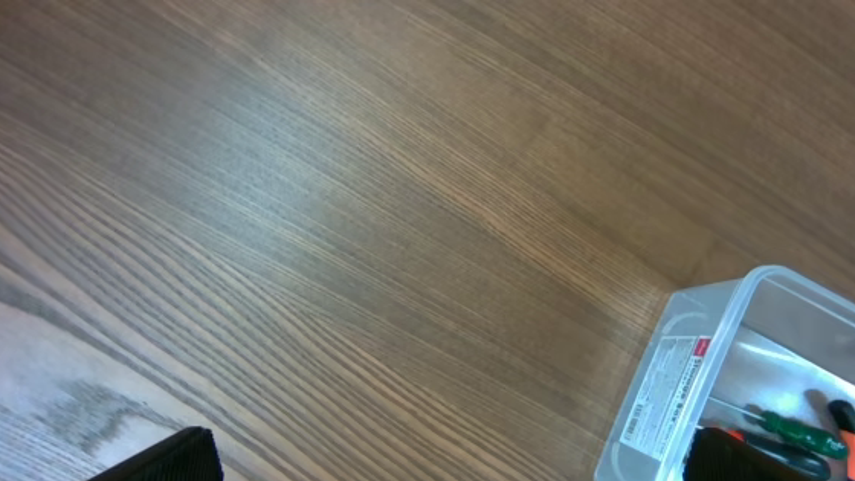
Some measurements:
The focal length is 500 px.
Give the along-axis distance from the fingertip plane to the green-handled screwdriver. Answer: approximately 21.0 cm
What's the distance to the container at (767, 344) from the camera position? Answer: approximately 38.6 cm
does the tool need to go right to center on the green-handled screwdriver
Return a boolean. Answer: true
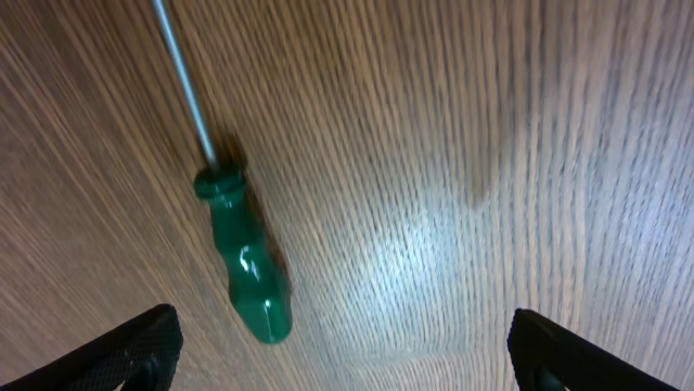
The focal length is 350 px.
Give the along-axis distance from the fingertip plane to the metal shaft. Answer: approximately 3.8 cm
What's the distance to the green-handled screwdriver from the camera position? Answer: approximately 12.4 cm
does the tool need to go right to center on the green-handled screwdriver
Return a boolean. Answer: false
